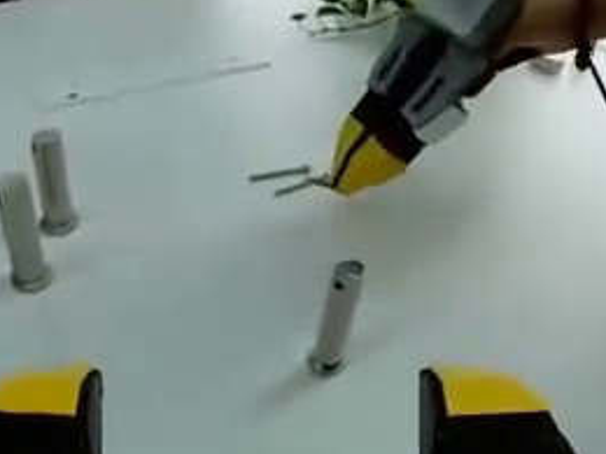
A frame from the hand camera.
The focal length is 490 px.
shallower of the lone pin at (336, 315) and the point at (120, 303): The lone pin at (336, 315).
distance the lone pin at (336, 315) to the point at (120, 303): 12 cm.
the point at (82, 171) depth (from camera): 35 cm.
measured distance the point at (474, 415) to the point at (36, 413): 9 cm.
